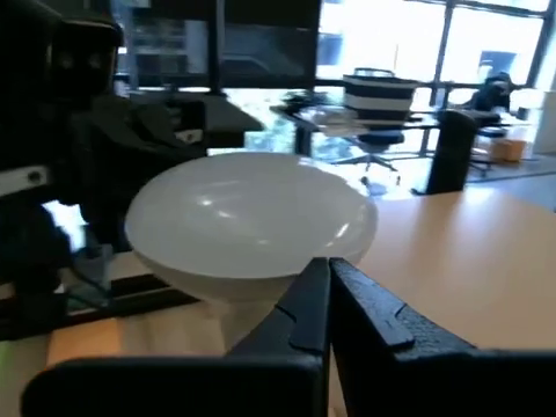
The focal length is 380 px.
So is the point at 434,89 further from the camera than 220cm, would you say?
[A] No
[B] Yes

[B]

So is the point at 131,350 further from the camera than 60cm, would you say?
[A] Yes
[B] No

[B]

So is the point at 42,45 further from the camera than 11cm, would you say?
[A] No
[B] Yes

[B]

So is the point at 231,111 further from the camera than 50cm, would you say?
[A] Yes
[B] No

[A]

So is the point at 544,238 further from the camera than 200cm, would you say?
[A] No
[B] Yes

[A]

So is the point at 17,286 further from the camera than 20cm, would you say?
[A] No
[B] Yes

[B]

